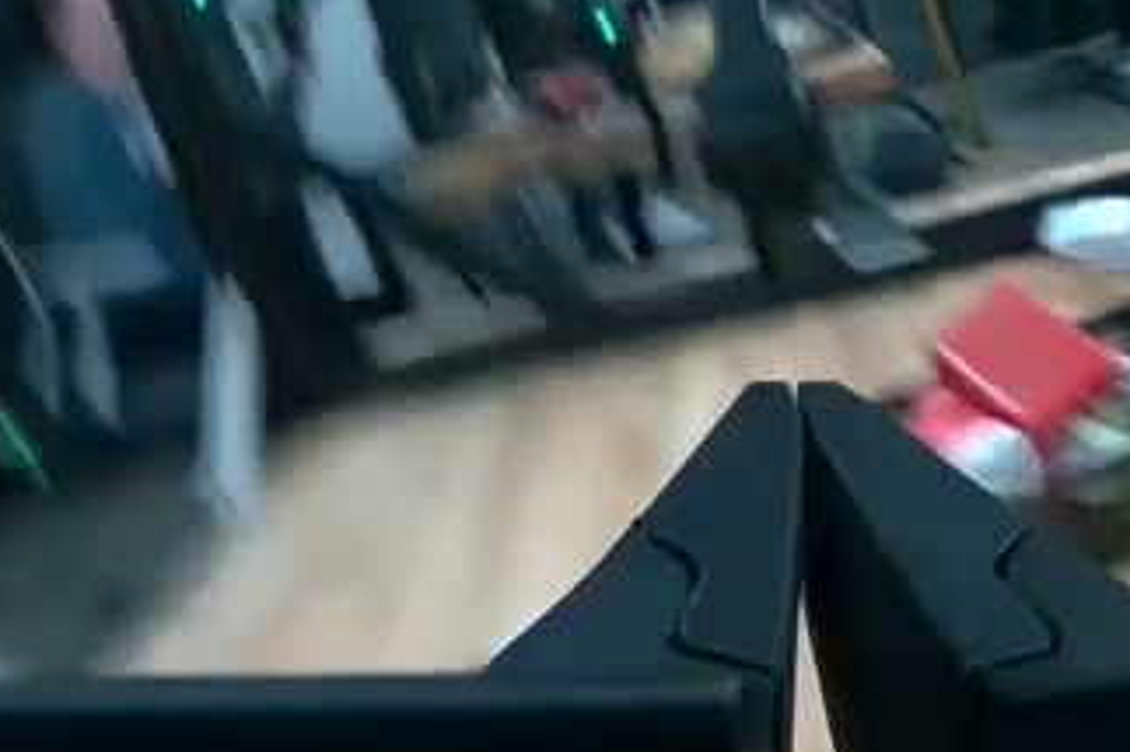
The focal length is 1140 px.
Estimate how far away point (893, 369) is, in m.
0.649
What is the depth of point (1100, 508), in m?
0.401
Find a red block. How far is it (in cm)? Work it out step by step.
Pixel: (1030, 365)
Edges: (957, 321), (1088, 408)
Apparent size = √((1088 - 957)² + (408 - 321)²) = 157 px
Physical size ≈ 5.9 cm
Depth = focal length × physical size / apparent size = 1140 × 5.9 / 157 = 42.8 cm
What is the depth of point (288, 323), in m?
0.771
